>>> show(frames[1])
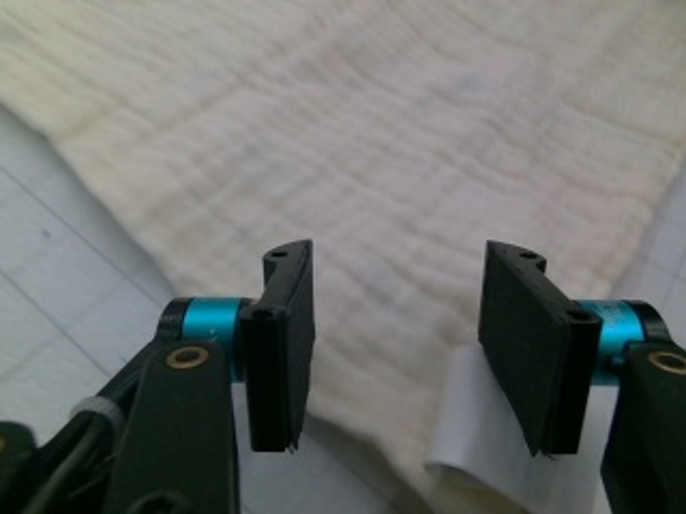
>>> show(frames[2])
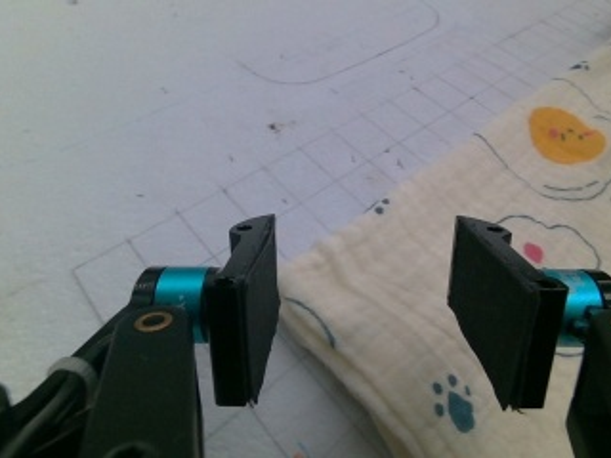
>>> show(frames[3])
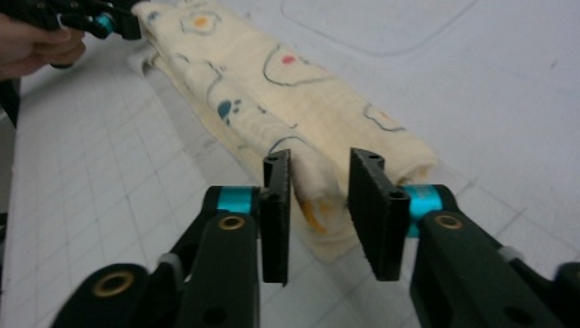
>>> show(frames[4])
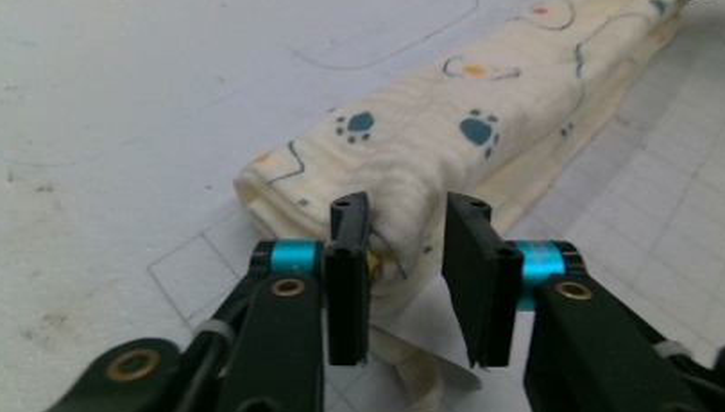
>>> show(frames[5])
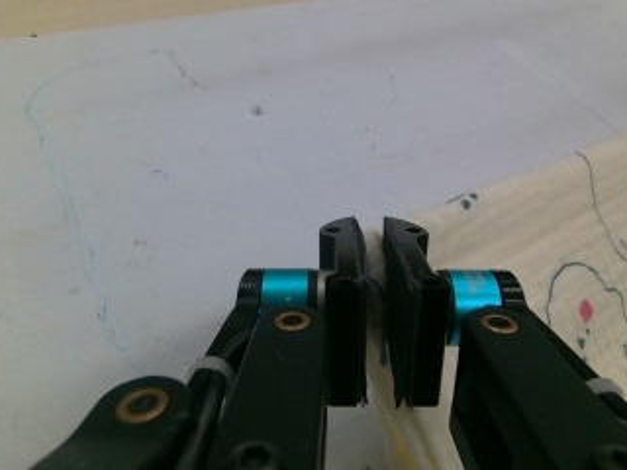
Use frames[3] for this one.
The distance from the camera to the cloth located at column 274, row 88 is 174 millimetres.
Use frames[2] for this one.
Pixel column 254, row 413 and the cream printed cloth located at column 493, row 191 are 130 millimetres apart.
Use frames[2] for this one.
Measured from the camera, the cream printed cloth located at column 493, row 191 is 174 millimetres away.
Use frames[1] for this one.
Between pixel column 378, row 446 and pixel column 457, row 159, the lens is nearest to pixel column 378, row 446.
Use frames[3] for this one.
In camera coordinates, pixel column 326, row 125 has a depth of 140 millimetres.
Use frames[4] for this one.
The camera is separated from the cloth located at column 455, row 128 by 124 millimetres.
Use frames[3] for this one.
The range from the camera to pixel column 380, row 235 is 73 millimetres.
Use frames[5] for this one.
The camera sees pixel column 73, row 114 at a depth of 189 millimetres.
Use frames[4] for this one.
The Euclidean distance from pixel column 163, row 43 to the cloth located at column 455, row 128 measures 164 millimetres.
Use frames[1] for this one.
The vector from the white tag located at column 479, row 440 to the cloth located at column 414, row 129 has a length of 112 millimetres.
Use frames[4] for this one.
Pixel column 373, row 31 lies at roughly 228 millimetres from the camera.
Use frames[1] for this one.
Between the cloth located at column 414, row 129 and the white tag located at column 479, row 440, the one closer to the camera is the white tag.
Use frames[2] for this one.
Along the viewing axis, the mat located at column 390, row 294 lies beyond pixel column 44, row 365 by 23 millimetres.
